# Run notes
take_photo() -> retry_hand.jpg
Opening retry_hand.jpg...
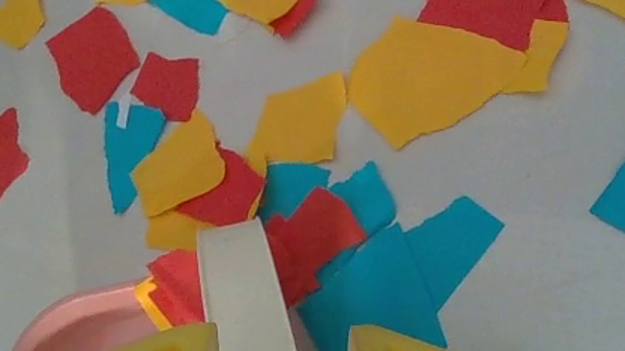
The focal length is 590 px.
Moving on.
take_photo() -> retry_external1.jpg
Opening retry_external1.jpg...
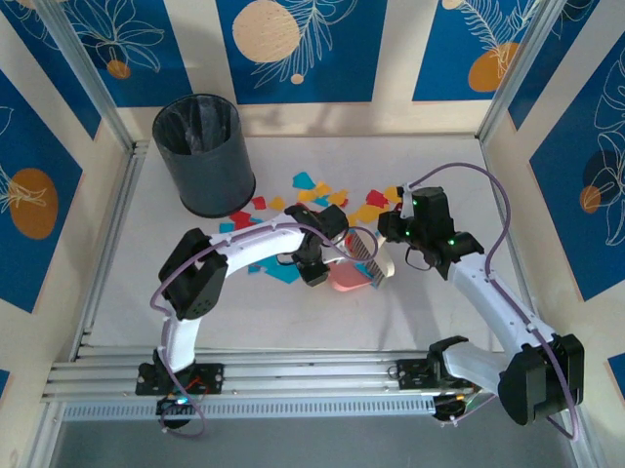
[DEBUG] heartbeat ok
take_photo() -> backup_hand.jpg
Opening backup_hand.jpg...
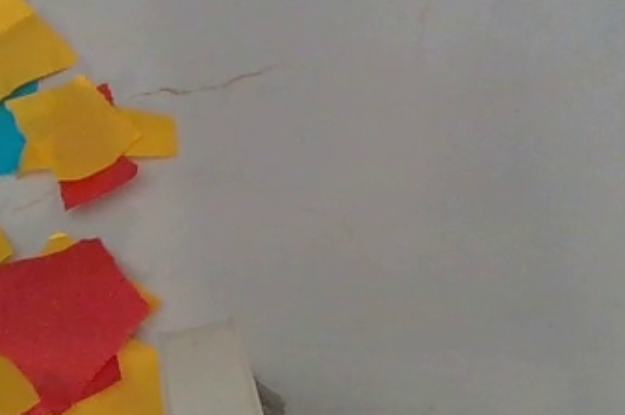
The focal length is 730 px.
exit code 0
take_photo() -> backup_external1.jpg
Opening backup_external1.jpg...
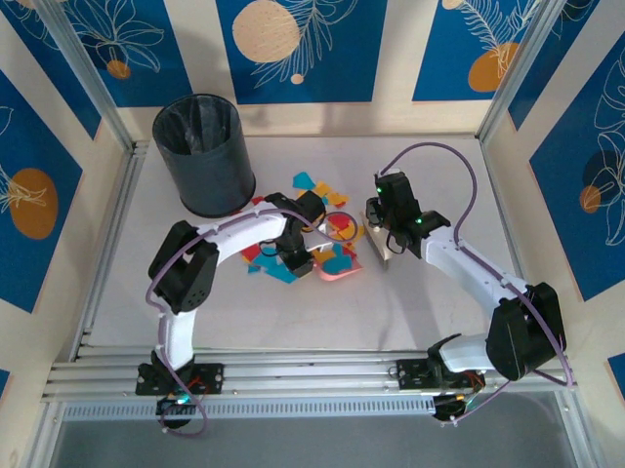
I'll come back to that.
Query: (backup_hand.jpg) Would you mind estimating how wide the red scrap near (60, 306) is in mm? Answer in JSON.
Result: {"answer_mm": 52}
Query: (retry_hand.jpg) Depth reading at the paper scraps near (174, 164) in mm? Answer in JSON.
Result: {"answer_mm": 315}
